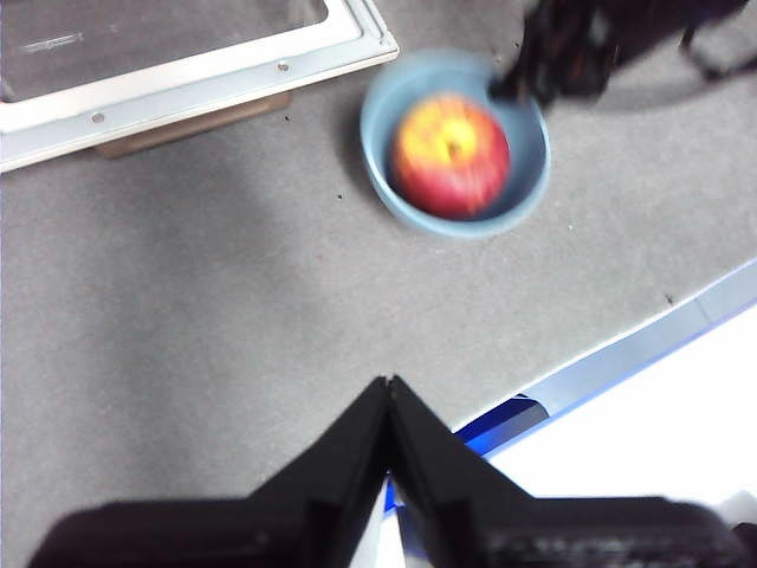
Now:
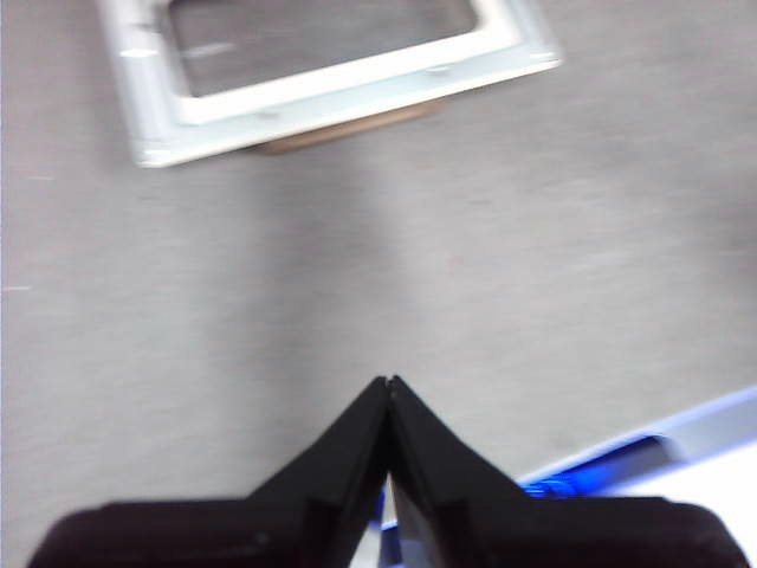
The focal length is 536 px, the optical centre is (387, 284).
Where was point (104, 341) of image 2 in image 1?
out of view
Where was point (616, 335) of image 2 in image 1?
[476, 310]
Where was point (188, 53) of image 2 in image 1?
[1, 55]
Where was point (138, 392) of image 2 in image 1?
out of view
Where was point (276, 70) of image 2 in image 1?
[105, 69]
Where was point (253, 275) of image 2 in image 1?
[102, 291]
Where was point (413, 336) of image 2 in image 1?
[285, 335]
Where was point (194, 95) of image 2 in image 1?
[12, 100]
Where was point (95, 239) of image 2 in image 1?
out of view
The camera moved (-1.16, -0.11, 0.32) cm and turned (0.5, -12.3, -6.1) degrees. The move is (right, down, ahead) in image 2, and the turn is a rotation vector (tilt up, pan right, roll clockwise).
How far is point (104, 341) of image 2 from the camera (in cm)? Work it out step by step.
Same point in image 1: out of view, so can't triangulate
Depth by eye ≈ 36.1 cm
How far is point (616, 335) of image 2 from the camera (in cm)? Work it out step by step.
Same point in image 1: (476, 310)
Lens distortion: small
Corrected for the turn = (476, 310) rotated by (-0.5, 12.3, 6.1) degrees = (597, 333)
Shift in x = 597 − 616 = -19 px
Pixels from centre = 597 − 387 = 210 px
Depth = (focal length × move right − pixels from centre × move ahead) ÷ shift = (536 × (-1.16) − 210 × 0.32) ÷ (-19) = (-621.76 − 67.2) ÷ (-19) = -688.96 ÷ (-19) = 36.3 cm
